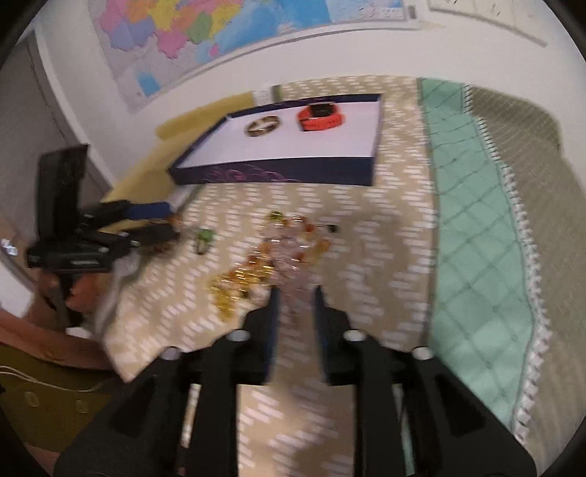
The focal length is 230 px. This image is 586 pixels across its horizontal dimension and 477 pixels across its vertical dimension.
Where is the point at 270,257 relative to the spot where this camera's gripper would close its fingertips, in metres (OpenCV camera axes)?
(-0.020, -0.020, 0.047)

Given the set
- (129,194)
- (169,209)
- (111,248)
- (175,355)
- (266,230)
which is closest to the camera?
(175,355)

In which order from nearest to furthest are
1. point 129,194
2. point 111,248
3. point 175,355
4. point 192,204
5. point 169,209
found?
point 175,355 → point 111,248 → point 169,209 → point 192,204 → point 129,194

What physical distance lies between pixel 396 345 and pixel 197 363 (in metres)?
0.11

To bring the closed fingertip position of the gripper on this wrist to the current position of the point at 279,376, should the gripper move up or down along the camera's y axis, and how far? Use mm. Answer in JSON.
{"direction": "down", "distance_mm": 49}

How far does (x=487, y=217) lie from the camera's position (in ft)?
0.46

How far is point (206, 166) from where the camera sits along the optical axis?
0.26 metres

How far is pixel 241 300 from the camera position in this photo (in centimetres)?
16.1

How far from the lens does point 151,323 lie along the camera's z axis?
164 millimetres

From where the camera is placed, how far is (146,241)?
167 mm

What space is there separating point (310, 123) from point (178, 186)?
0.729ft

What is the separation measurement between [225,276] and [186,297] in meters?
0.04

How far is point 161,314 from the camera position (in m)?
0.17

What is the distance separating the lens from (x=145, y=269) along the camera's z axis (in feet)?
0.71

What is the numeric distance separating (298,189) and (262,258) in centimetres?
8.5

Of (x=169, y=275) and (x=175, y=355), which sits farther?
(x=169, y=275)

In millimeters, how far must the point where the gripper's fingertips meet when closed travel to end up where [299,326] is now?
23

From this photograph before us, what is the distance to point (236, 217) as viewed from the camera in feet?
0.74

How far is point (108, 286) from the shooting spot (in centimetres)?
21.8

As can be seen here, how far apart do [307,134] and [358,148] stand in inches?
3.35

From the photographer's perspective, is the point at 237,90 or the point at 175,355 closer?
the point at 175,355

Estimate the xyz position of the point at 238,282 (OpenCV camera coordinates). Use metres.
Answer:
(-0.045, 0.037, 0.172)

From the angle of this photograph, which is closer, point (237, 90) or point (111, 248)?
point (111, 248)

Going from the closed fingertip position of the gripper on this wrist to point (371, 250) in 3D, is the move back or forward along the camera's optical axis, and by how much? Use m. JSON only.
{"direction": "forward", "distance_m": 0.028}

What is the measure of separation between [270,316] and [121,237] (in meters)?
0.15

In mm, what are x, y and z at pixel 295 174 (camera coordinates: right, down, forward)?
(0, -62, 222)

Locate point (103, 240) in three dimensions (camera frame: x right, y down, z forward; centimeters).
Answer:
(-16.0, 0.4, 13.7)
